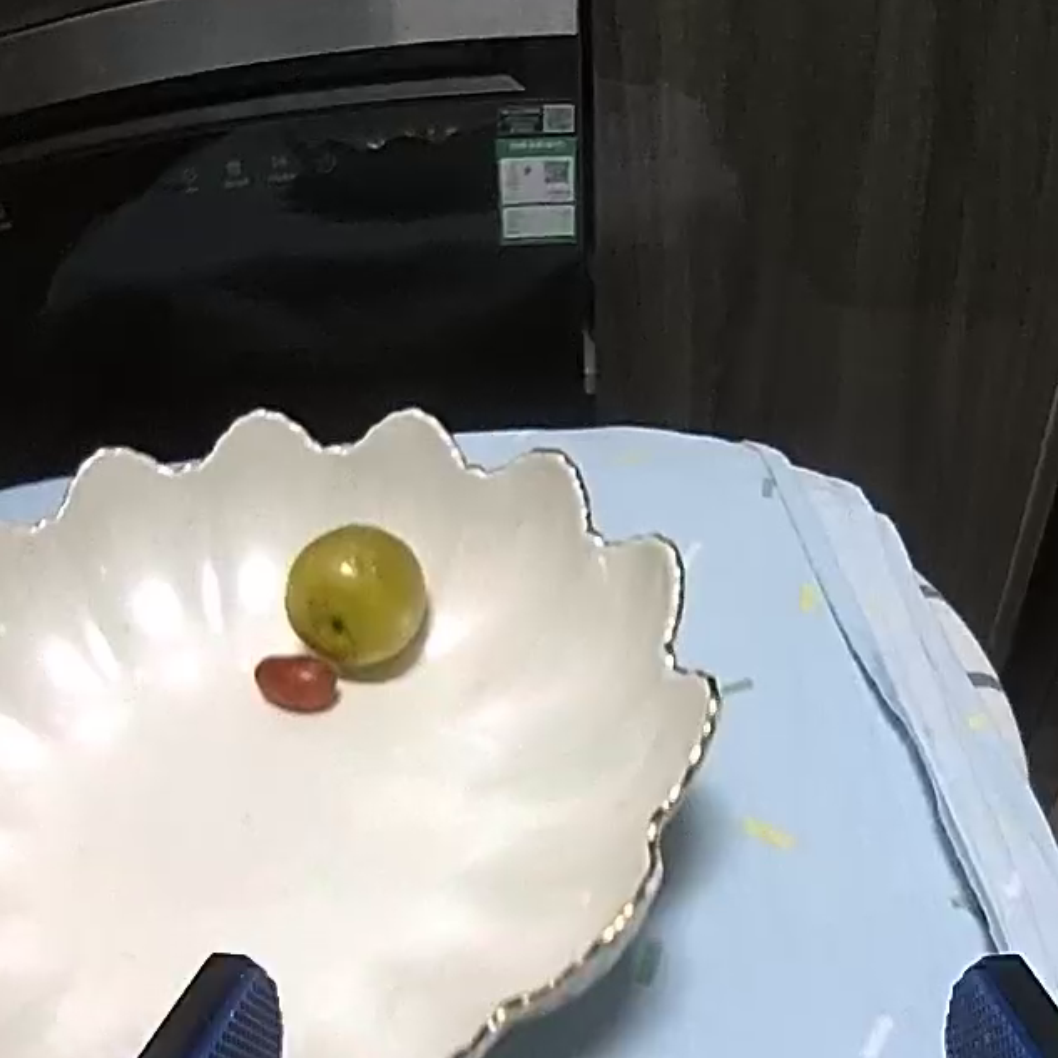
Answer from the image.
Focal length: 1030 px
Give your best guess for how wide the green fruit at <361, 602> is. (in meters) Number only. 0.047
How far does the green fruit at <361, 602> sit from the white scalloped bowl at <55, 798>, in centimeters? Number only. 12.7
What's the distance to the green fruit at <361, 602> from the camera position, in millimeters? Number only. 330
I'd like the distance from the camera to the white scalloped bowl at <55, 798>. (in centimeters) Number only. 31.2
